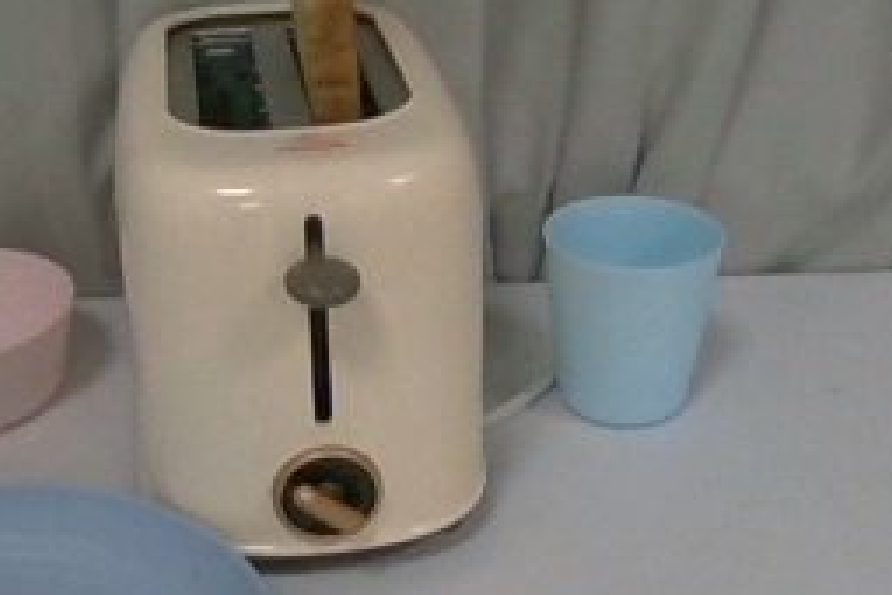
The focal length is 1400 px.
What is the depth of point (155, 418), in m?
0.516
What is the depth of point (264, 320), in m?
0.475
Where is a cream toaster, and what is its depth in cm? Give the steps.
Position in the image: (302, 257)
Opposite edges: (125, 283), (481, 278)
Size in the image = √((481 - 125)² + (283 - 278)²) = 356 px
Actual size ≈ 12.7 cm
Depth = focal length · actual size / size in the image = 1400 · 12.7 / 356 = 49.9 cm
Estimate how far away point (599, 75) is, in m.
0.648
